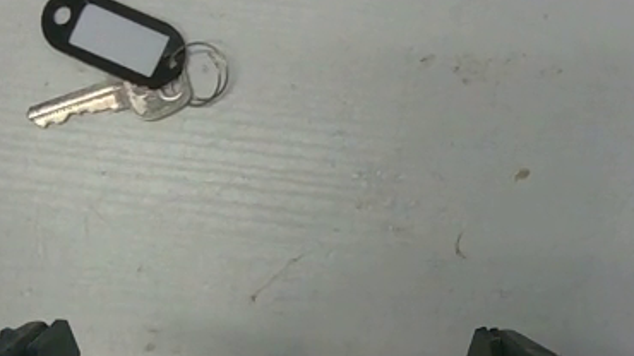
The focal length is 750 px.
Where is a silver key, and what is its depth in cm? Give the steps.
Location: (113, 94)
Edges: (30, 107), (191, 97)
Size in the image = sqrt((191 - 30)^2 + (107 - 97)^2) = 161 px
Actual size: about 5.2 cm
Distance = focal length * actual size / size in the image = 750 * 5.2 / 161 = 24.2 cm
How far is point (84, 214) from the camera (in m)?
0.24
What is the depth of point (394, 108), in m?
0.23
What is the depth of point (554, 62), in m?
0.23
